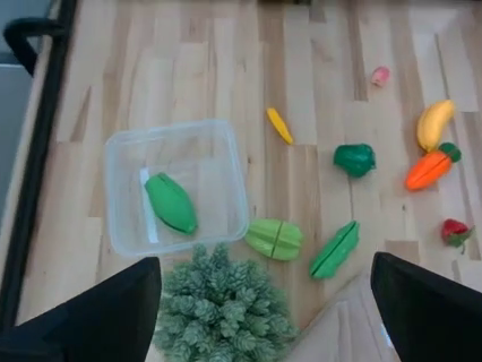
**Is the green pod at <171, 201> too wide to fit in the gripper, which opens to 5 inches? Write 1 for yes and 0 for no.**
0

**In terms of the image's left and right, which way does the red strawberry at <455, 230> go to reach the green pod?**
Left

